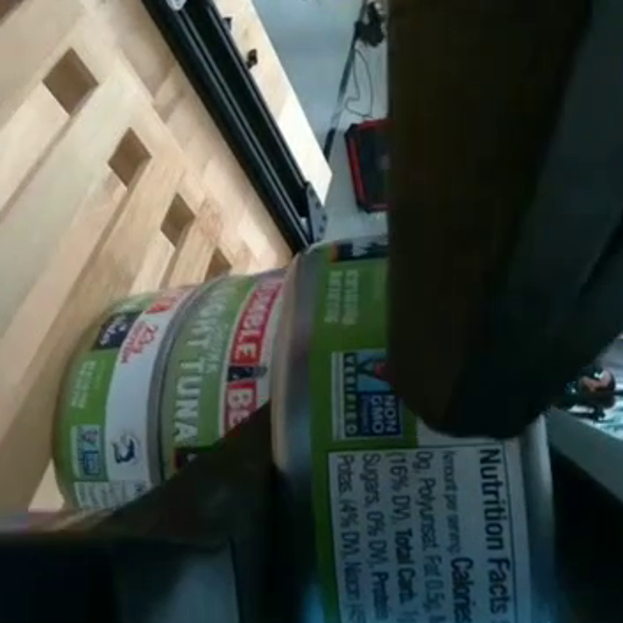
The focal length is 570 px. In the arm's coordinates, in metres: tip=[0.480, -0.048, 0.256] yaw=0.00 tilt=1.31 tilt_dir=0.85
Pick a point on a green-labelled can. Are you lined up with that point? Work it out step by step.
Green-labelled can: at (412, 461)
Going straight down, the gripper lands at: (117, 446)
Gap right in the image ~ -0.029 m, ignoring height (the point only appears right of the landing spot because of the viewpoint)
Gap up in the image ~ -0.015 m
Image right, in the arm's axes = (cos(yaw), sin(yaw)) = (cos(0.00), sin(0.00)) = (1.000, 0.000)
Image up, in the arm's axes = (-sin(yaw), cos(yaw)) = (0.000, 1.000)
Move = gap right * image right + gap up * image up = -0.029 * (1.000, 0.000) + (-0.015) * (0.000, 1.000) = (-0.029, -0.015) m
Target = tip + move = (0.480, -0.048) + (-0.029, -0.015) = (0.451, -0.063) m
Distance to move = sqrt((-0.029)**2 + (-0.015)**2) = 0.033 m
Lined up (within 0.02 m)? 0.033 >= 0.02, so no
